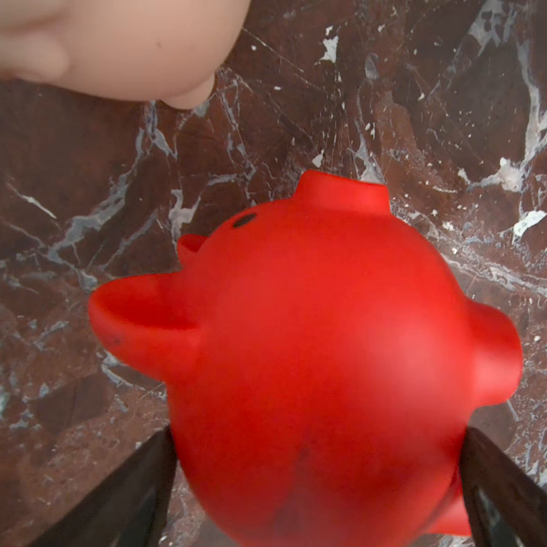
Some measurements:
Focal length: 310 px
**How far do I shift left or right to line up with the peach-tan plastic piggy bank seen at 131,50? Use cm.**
left by 4.6

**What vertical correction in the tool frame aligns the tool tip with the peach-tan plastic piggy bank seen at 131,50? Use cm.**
up by 10.0

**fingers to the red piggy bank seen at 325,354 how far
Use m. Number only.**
0.044

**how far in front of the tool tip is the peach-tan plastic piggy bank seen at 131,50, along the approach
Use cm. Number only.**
2.9

